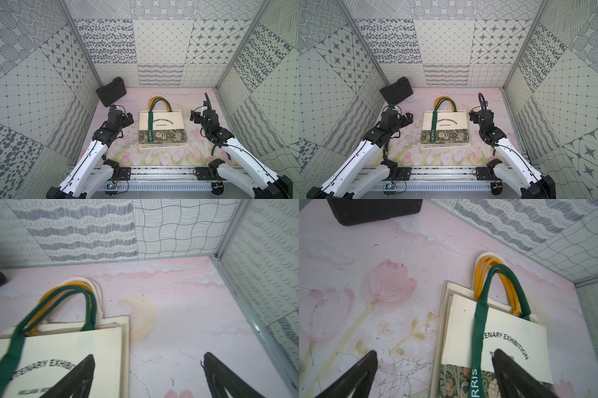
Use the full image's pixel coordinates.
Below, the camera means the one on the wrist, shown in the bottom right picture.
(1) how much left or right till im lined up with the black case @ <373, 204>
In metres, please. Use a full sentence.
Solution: Lining my fingers up with the black case @ <373, 204> takes a sideways move of 0.147 metres to the left.
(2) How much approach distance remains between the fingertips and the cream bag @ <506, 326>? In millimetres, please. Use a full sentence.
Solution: The along-axis distance from the fingertips to the cream bag @ <506, 326> works out to 193 millimetres.
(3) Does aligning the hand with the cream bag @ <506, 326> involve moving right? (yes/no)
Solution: Yes.
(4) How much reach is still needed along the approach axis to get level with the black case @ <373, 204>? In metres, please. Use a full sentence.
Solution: In the pointing direction, the distance still to close between the jaws and the black case @ <373, 204> is 0.274 metres.
